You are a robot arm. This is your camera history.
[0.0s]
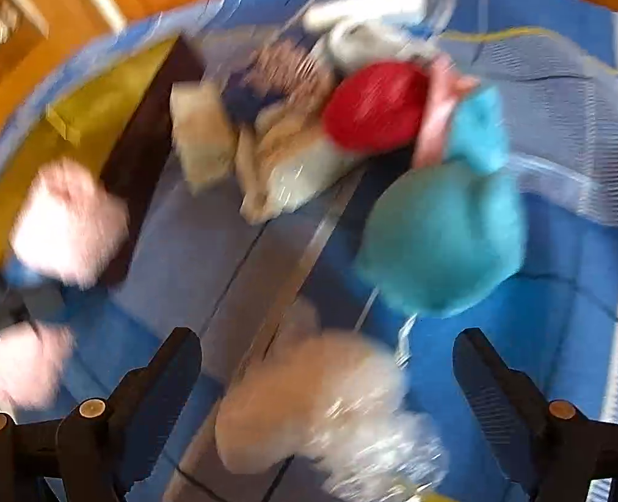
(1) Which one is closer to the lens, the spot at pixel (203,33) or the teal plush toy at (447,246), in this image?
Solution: teal plush toy at (447,246)
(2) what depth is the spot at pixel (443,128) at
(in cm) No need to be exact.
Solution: 14
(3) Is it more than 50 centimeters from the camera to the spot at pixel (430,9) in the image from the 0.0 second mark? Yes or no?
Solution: No
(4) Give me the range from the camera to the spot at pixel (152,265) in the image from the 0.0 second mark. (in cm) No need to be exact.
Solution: 24
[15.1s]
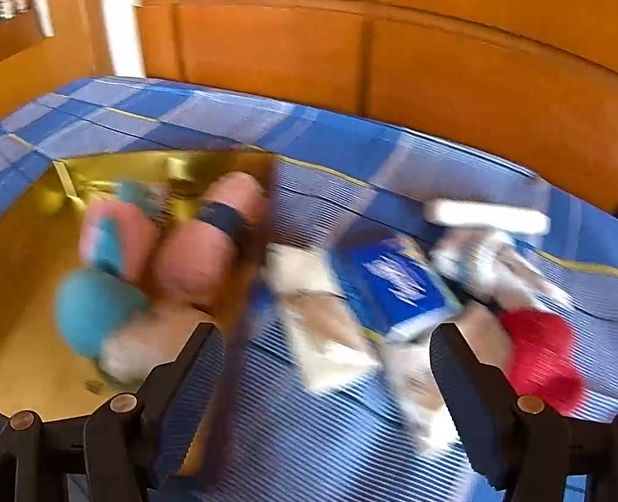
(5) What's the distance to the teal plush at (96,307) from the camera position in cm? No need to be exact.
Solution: 20
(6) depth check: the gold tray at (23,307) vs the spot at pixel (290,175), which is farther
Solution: spot at pixel (290,175)
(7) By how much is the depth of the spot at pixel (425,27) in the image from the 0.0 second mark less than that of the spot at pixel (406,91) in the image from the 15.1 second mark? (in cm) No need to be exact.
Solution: 16
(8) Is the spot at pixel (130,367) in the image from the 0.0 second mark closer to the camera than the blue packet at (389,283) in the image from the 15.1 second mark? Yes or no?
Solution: Yes
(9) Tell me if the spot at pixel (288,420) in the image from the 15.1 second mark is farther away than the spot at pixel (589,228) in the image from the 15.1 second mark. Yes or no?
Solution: No
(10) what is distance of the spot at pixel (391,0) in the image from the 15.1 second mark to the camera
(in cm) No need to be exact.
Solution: 36
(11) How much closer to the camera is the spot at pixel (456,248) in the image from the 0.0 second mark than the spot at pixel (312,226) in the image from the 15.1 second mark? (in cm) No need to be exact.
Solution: 21
